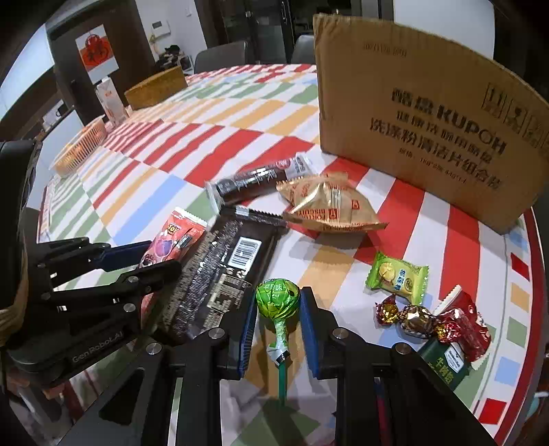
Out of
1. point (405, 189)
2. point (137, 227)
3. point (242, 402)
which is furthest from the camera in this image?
point (137, 227)

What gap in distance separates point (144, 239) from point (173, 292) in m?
0.090

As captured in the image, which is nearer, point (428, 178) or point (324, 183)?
point (324, 183)

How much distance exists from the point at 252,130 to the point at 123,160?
265 millimetres

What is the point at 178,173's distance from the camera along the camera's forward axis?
0.237 m

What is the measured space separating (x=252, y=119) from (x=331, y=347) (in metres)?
0.315

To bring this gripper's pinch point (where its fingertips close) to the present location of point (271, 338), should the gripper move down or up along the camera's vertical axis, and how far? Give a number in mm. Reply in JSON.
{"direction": "down", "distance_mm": 29}

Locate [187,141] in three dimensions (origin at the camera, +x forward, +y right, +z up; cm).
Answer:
(28.4, -13.9, 14.7)

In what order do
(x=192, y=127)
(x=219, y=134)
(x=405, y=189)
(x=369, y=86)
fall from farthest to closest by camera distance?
(x=192, y=127), (x=219, y=134), (x=405, y=189), (x=369, y=86)

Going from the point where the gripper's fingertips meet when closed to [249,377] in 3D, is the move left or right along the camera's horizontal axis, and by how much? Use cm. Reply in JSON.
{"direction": "left", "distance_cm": 1.9}

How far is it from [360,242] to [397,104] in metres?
0.115

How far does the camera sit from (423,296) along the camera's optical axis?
0.121 metres

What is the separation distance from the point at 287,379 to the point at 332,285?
0.069 meters

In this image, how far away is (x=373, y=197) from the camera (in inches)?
6.82

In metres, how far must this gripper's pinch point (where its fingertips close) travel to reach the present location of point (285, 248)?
0.040

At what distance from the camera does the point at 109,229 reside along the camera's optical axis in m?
0.207

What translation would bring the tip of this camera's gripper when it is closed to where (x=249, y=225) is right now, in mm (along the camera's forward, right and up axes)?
(29, -22, 45)

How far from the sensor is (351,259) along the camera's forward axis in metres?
0.146

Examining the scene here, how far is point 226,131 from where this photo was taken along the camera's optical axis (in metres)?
0.276

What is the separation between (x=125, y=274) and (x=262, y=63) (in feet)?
6.359

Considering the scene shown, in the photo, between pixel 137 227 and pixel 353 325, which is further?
pixel 137 227

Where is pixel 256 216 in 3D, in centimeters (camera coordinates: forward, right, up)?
(16.4, -1.6, 1.6)

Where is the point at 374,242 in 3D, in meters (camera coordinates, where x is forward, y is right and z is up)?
(0.150, 0.074, -0.005)

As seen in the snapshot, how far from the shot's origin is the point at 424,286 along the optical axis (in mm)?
115

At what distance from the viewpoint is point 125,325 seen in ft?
0.246

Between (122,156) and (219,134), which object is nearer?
(219,134)

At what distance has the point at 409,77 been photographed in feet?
0.314
